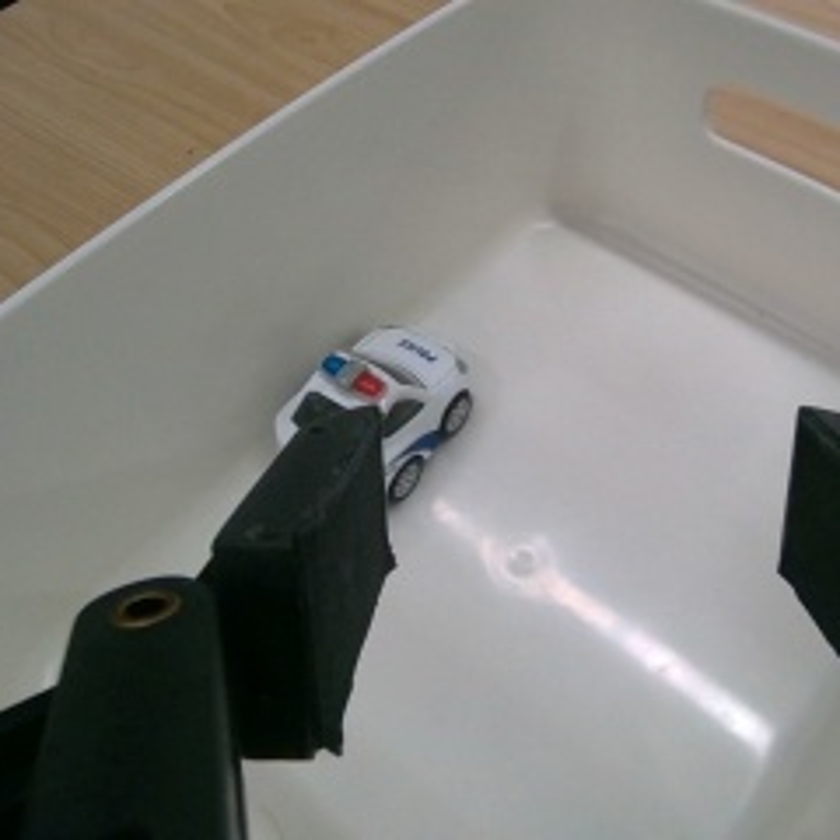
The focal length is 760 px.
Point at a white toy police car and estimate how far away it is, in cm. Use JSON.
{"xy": [400, 376], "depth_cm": 23.3}
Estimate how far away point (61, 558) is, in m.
0.21
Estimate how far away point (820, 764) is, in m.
0.19
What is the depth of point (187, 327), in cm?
20.4
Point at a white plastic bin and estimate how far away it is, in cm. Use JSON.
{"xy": [498, 197], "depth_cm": 27.4}
